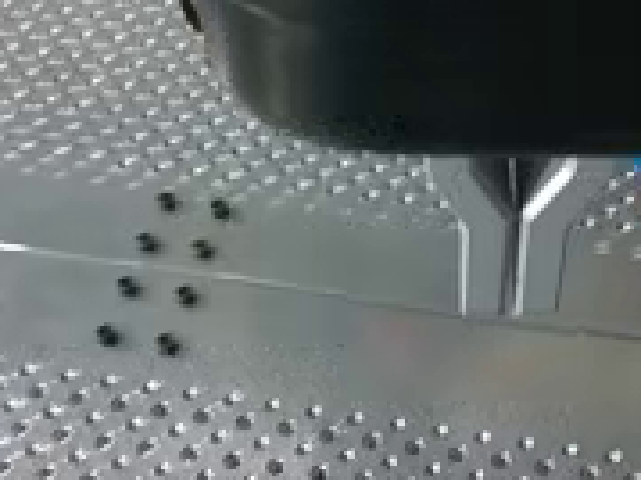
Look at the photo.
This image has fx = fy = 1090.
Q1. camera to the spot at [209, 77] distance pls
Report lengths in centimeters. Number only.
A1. 66.6

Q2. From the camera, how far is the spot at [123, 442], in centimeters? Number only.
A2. 51.0

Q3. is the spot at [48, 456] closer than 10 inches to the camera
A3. no

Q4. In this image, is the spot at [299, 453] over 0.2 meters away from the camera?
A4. yes

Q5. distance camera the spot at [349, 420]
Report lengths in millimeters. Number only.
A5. 509

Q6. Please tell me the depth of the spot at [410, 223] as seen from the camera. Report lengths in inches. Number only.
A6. 23.0

